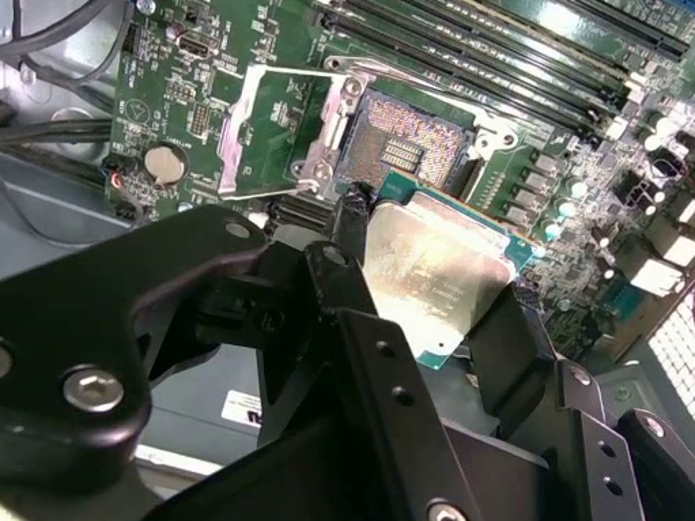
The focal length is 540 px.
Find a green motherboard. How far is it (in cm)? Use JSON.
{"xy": [540, 97], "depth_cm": 26.1}
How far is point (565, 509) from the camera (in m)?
0.083
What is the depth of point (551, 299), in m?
0.331
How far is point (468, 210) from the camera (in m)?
0.148
